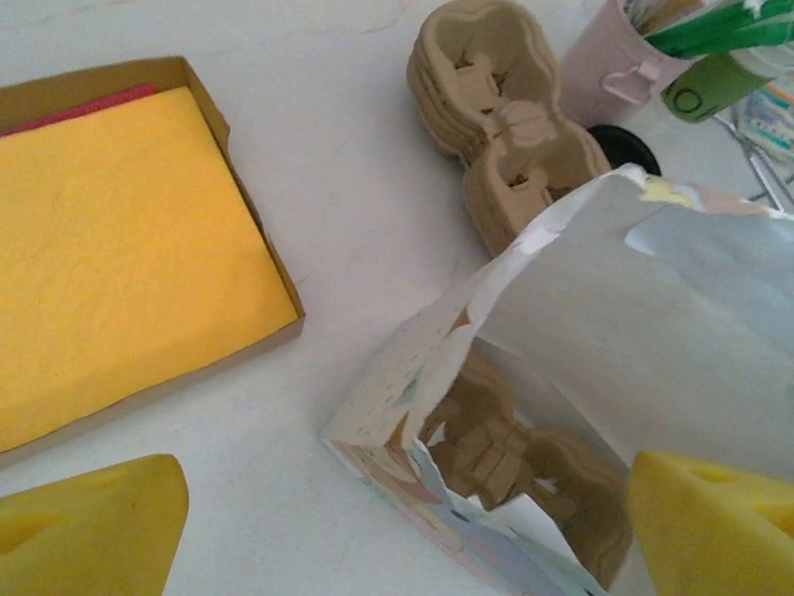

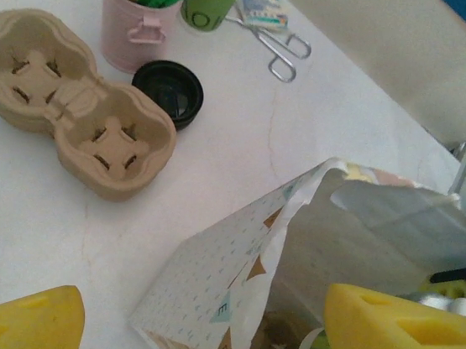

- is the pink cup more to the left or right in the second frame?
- Left.
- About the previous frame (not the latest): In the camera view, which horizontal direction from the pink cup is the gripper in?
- Left.
